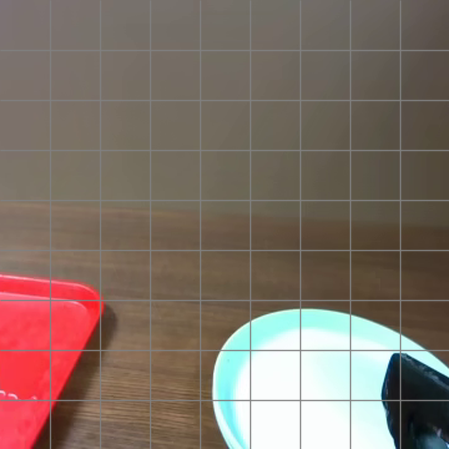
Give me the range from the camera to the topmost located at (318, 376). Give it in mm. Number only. 326
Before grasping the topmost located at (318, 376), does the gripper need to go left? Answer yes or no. no
